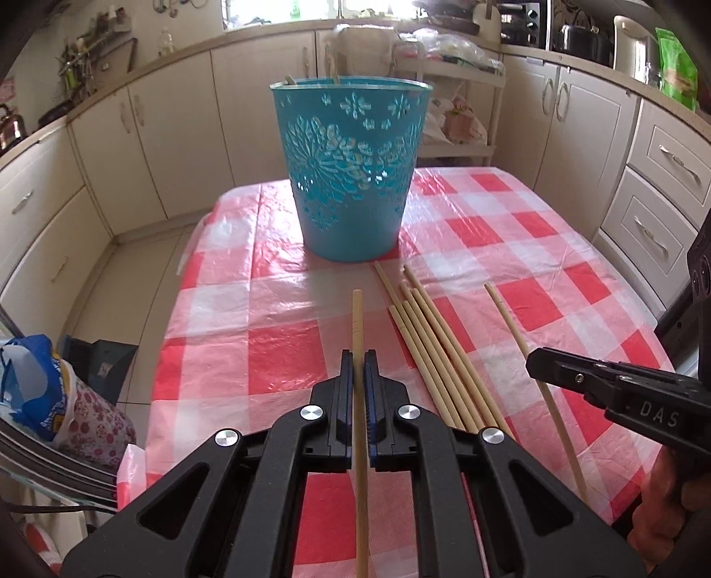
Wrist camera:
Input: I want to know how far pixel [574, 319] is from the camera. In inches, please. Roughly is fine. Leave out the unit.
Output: 8
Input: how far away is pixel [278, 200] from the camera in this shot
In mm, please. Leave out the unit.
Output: 336
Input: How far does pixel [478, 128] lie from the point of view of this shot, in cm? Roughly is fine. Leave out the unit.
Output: 78
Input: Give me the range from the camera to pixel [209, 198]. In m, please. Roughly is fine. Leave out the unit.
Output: 1.00
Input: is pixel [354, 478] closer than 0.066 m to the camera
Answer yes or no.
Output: No.
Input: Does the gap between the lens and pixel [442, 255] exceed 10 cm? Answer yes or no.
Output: Yes.
